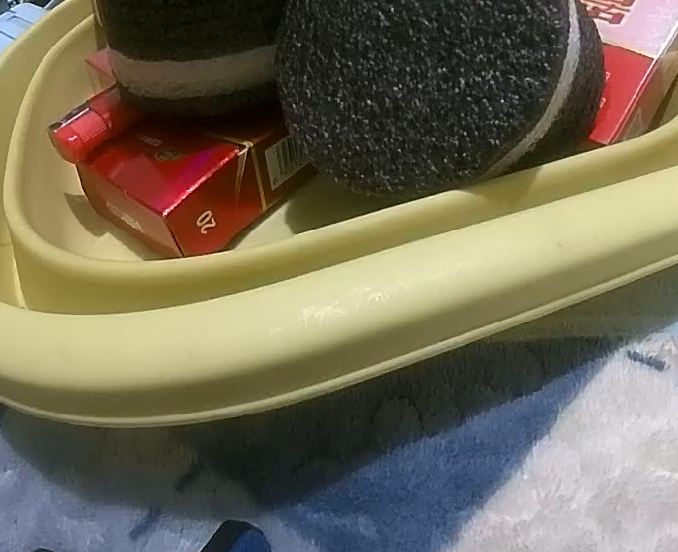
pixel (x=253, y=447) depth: 133mm
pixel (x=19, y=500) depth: 132mm
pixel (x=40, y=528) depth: 126mm
